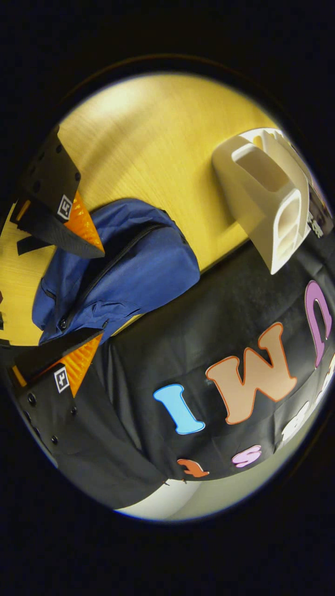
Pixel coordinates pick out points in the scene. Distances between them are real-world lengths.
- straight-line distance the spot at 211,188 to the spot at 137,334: 0.629 m
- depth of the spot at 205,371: 0.486 m
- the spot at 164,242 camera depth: 0.173 m
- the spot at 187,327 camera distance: 0.550 m
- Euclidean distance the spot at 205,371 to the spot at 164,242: 0.493 m
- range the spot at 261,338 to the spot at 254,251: 0.333 m
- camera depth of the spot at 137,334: 0.661 m
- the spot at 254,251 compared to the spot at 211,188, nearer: the spot at 211,188
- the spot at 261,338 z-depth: 0.387 m
